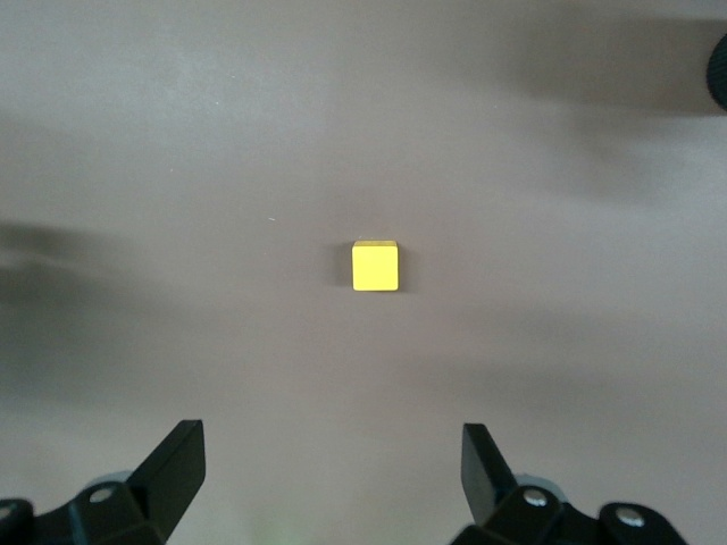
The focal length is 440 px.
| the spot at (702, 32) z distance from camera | 19 in |
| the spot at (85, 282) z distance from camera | 22 in |
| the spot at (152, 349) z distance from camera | 22 in |
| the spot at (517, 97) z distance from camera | 19 in |
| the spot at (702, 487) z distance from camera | 23 in |
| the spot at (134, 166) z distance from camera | 21 in |
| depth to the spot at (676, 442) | 22 in |
